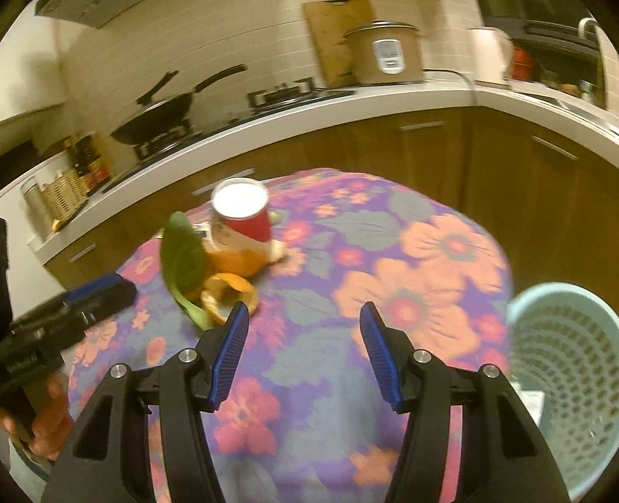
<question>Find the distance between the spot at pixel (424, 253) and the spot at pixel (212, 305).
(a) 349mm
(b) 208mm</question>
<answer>b</answer>
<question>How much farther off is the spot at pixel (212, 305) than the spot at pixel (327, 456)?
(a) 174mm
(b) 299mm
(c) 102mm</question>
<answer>c</answer>
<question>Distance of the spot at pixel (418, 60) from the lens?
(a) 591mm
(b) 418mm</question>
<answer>a</answer>
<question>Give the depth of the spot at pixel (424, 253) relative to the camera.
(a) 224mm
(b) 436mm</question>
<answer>a</answer>
